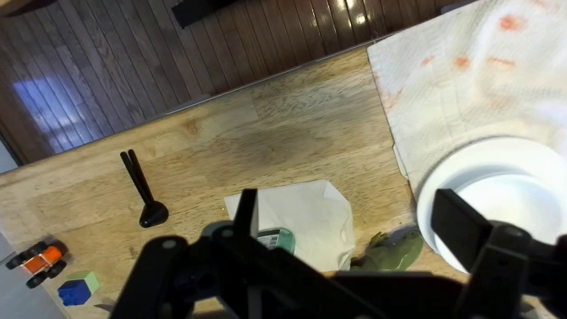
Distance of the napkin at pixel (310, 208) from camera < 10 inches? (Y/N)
N
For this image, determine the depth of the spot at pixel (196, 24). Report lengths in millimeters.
Close to 1257 millimeters.
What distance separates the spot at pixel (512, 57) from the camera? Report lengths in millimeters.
Approximately 330 millimeters.
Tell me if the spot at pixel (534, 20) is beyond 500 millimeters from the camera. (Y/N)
N
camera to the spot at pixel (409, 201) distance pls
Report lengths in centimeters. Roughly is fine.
Approximately 42 centimeters.
